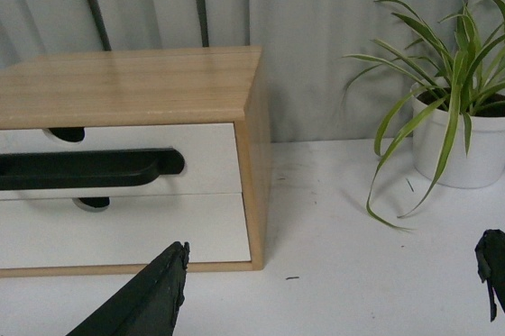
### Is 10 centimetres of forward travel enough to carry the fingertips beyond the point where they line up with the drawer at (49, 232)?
No

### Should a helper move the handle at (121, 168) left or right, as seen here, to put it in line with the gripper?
Right

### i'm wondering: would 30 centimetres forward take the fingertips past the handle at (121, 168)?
Yes

